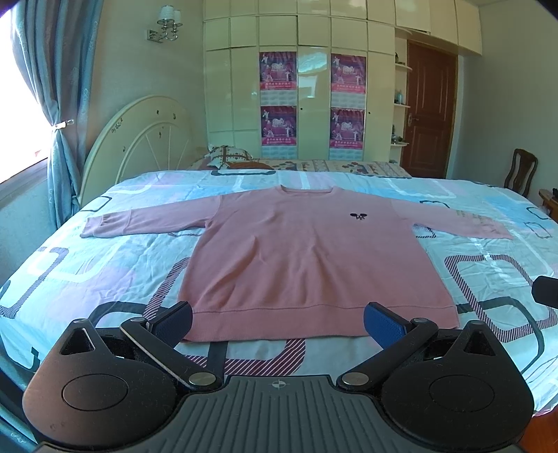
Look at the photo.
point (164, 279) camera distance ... 0.45 meters.
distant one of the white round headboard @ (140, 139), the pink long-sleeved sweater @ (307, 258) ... The white round headboard.
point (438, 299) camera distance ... 0.38 meters.
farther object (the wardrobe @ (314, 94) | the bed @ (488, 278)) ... The wardrobe.
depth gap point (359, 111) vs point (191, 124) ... 0.45 meters.
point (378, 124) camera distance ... 2.59 meters.
